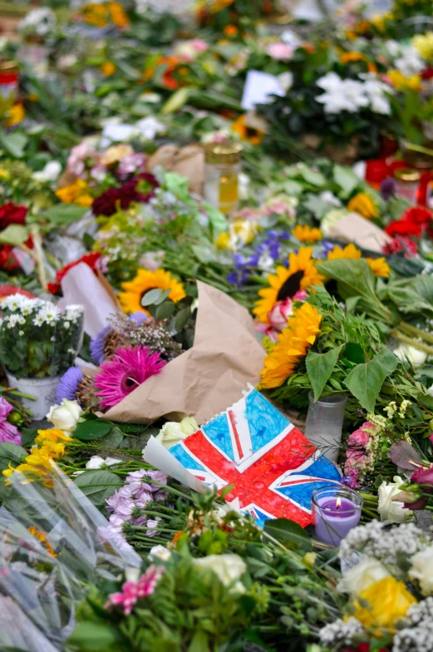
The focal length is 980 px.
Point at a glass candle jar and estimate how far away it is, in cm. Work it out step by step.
Position in the image: (222, 175)
Edges: (222, 212), (223, 143)
Span in pixels = sqrt((223 - 222)**2 + (212 - 143)**2) = 69 px
Real span ~ 13.6 cm
Distance = focal length * real span / span in pixels = 980 * 13.6 / 69 = 193.2 cm
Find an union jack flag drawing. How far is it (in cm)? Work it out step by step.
Position in the image: (258, 461)
Edges: (194, 432), (339, 481)
Span in pixels = sqrt((339 - 194)**2 + (481 - 432)**2) = 153 px
Real span ~ 20.0 cm
Distance = focal length * real span / span in pixels = 980 * 20.0 / 153 = 128.1 cm
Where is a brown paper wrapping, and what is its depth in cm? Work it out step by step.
Position in the image: (200, 367)
Edges: (122, 422), (250, 318)
Span in pixels = sqrt((250 - 122)**2 + (422 - 318)**2) = 165 px
Real span ~ 23.5 cm
Distance = focal length * real span / span in pixels = 980 * 23.5 / 165 = 139.6 cm
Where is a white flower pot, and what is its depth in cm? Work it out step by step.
Position in the image: (37, 392)
Edges: (6, 372), (53, 404)
Span in pixels = sqrt((53 - 6)**2 + (404 - 372)**2) = 57 px
Real span ~ 8.8 cm
Distance = focal length * real span / span in pixels = 980 * 8.8 / 57 = 151.3 cm
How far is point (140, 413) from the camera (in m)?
1.363
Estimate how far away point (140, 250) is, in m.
1.706
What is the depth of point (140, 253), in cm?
170.7
